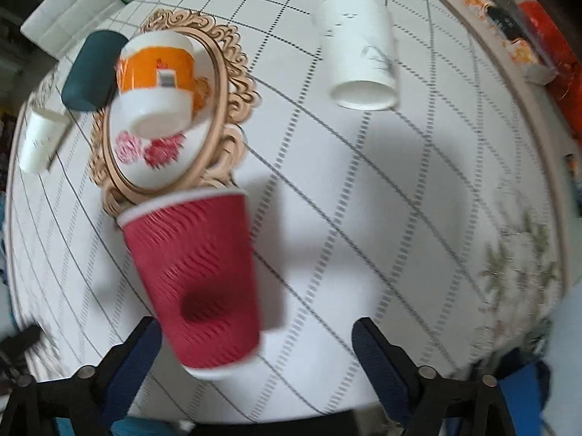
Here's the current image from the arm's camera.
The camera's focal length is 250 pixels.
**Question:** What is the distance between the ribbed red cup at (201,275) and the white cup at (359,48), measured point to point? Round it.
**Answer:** That's roughly 20 cm.

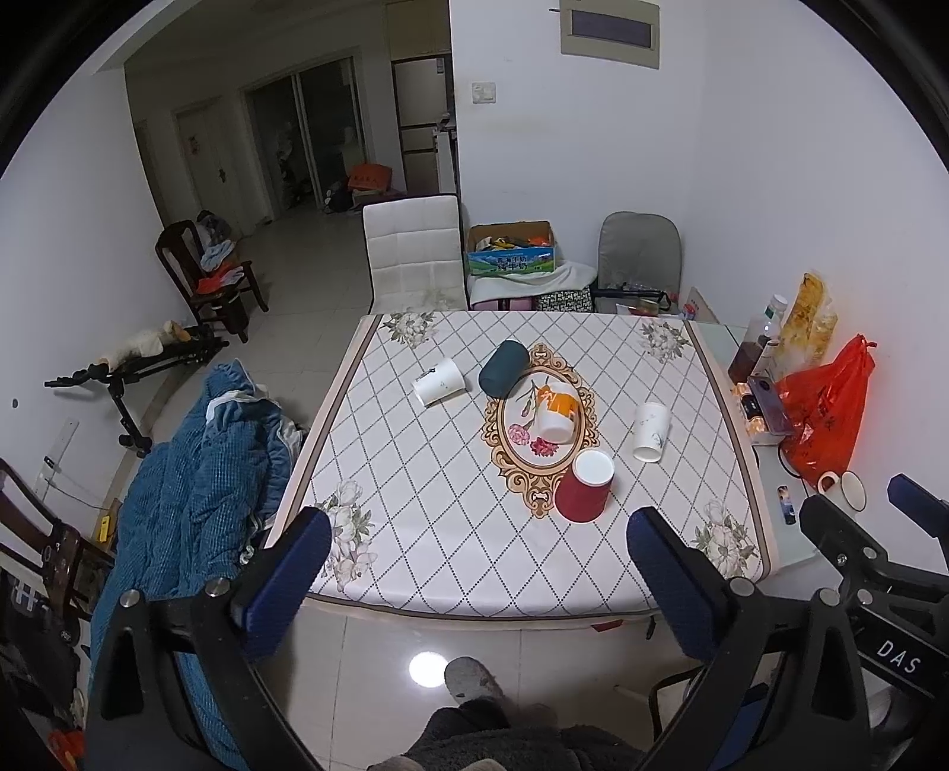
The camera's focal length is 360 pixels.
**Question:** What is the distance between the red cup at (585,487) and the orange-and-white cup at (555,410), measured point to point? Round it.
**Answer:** That's roughly 17 cm.

